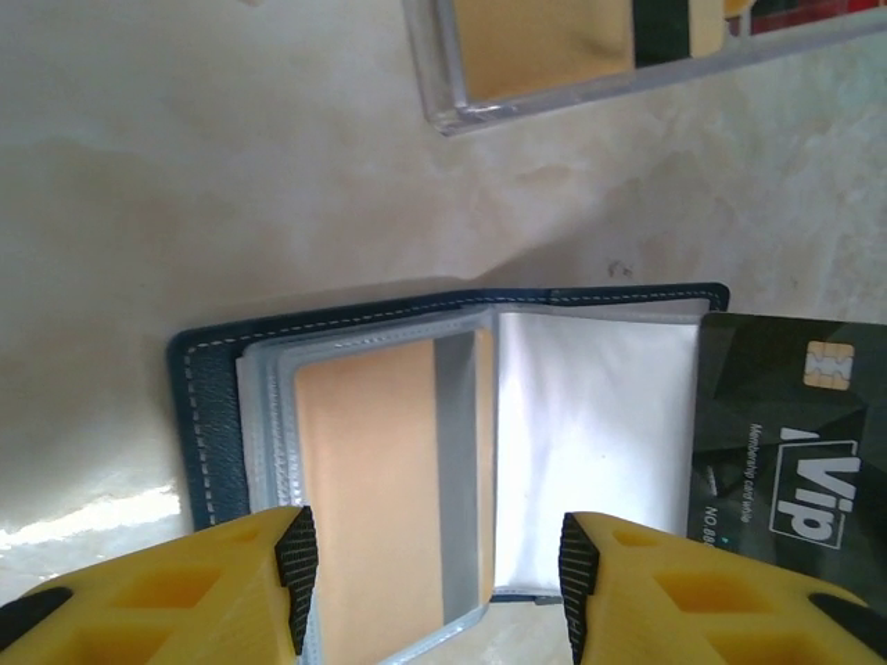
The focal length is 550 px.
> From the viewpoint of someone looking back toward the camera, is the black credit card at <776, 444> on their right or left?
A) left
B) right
A
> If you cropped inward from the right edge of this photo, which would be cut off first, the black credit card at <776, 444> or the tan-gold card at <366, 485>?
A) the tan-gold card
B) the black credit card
B
